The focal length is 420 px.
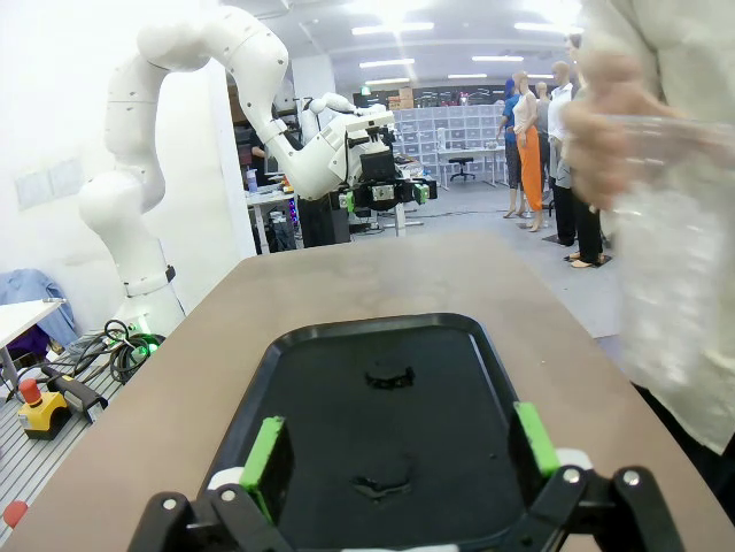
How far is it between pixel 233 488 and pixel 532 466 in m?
0.084

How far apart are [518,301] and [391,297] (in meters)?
0.186

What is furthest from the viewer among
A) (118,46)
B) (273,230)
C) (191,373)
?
(273,230)

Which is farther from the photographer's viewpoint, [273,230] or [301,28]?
[301,28]

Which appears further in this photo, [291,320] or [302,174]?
[302,174]

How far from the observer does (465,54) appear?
15.977ft

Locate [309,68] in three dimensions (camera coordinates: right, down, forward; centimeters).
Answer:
(-69.1, -298.1, 511.4)

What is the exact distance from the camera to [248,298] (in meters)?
0.707

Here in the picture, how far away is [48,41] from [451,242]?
224.6cm

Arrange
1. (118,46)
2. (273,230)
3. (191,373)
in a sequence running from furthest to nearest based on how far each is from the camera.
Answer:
(273,230)
(118,46)
(191,373)

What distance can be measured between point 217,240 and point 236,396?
1.548 m

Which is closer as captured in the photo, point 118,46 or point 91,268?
point 118,46

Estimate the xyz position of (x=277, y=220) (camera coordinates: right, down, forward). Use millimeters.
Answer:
(-755, -624, 3714)

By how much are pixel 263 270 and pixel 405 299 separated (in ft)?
1.213

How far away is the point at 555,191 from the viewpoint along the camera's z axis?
335.3cm

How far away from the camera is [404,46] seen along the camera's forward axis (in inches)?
191.02

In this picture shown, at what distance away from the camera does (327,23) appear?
402.1cm

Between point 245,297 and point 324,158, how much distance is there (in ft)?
0.935

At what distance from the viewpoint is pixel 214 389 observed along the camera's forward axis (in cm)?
44.3

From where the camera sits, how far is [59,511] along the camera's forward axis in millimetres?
266

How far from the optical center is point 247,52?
0.636 metres

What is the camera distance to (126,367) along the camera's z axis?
0.724 m

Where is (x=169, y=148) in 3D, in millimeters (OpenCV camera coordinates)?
(-853, -624, 1668)
